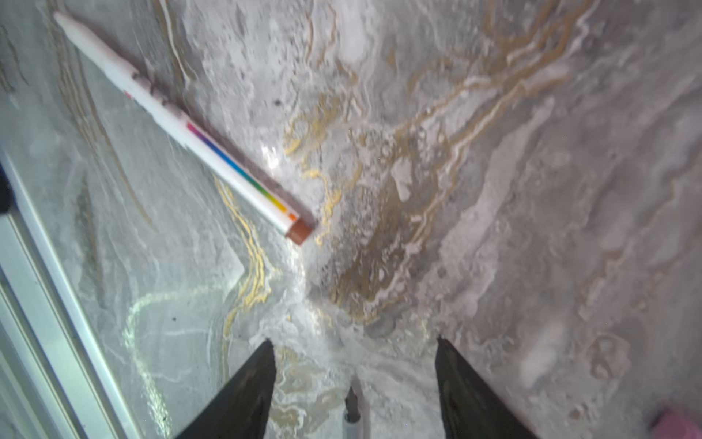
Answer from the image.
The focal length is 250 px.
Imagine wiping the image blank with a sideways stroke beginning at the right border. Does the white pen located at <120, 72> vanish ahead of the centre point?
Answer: no
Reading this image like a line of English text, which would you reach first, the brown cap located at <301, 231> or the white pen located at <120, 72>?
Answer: the white pen
